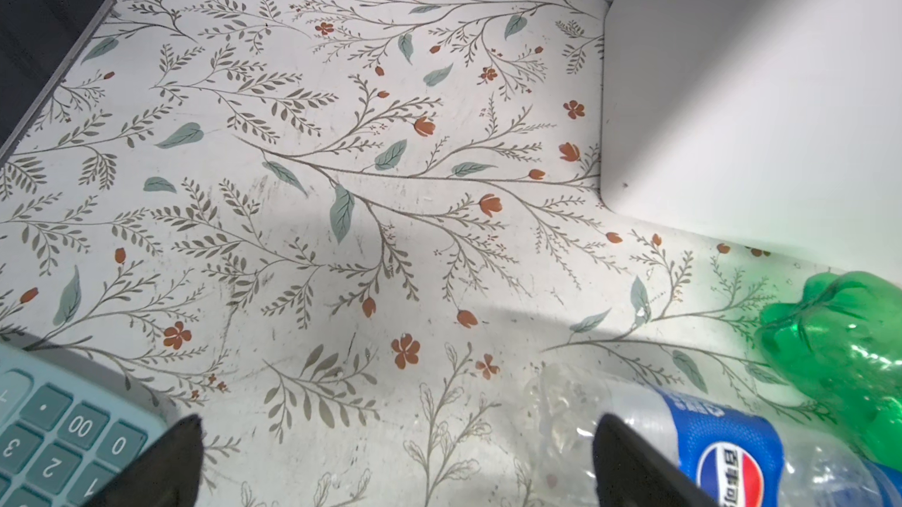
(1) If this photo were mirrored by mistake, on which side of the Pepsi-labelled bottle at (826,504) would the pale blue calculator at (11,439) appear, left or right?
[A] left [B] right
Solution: B
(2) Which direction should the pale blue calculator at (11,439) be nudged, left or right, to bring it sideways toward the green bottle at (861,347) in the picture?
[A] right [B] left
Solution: A
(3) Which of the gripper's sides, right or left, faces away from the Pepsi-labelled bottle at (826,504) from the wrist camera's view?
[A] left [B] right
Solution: A
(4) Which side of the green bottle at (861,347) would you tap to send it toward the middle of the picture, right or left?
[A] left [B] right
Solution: B
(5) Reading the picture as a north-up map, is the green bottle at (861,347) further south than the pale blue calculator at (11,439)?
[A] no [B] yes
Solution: A
